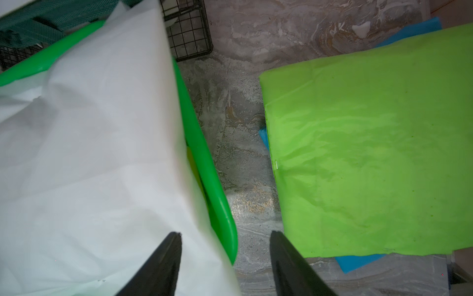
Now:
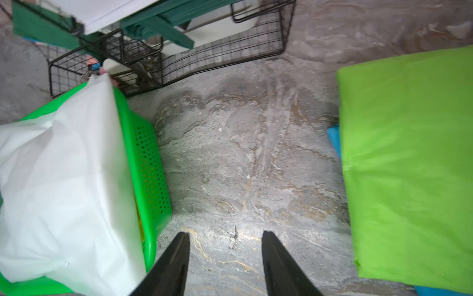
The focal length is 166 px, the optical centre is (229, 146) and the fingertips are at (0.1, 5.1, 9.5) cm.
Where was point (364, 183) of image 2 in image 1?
[288, 180]
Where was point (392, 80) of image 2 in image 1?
[304, 86]
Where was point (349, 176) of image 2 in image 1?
[278, 175]
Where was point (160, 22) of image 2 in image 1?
[41, 27]
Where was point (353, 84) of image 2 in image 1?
[273, 90]
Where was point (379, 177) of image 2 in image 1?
[299, 174]
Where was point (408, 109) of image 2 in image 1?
[320, 112]
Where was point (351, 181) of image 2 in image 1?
[279, 179]
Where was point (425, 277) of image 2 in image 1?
[335, 249]
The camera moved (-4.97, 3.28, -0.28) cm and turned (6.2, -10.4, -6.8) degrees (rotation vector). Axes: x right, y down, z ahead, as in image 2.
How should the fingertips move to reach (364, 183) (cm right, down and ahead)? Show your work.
In image 1: (288, 180)
Lens distortion: small
With the camera's turn undone = (288, 180) rotated by (-6.2, 10.4, 6.8) degrees = (321, 213)
Parallax in x = 321 - 364 = -43 px
Pixels from centre = 321 - 229 = 92 px
Depth = (focal length * move right - pixels from centre * move ahead) / parallax = (166 * (-4.97) - 92 * (-0.28)) / (-43) = (-825.02 - (-25.76)) / (-43) = -799.26 / (-43) = 18.6 cm
Right of the camera ≈ 15.2 cm
Down from the camera ≈ 3.8 cm
From the fingertips = (right, down, depth) - fingertips = (15.2, 3.8, 18.6) - (0.1, 5.1, 9.5) = (15.1, -1.3, 9.1) cm
If I closed now, would that point be between the fingertips? no
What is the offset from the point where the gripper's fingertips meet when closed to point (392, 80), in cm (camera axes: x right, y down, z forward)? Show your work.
In image 1: (304, 86)
Lens distortion: small
With the camera's turn undone = (304, 86) rotated by (-6.2, 10.4, 6.8) degrees = (347, 112)
Parallax in x = 347 - 392 = -45 px
Pixels from centre = 347 - 229 = 118 px
Depth = (focal length * move right - pixels from centre * move ahead) / parallax = (166 * (-4.97) - 118 * (-0.28)) / (-45) = (-825.02 - (-33.04)) / (-45) = -791.98 / (-45) = 17.6 cm
Right of the camera ≈ 17.5 cm
Down from the camera ≈ -6.6 cm
From the fingertips = (right, down, depth) - fingertips = (17.5, -6.6, 17.6) - (0.1, 5.1, 9.5) = (17.4, -11.7, 8.1) cm
If I closed now, would that point be between the fingertips? no
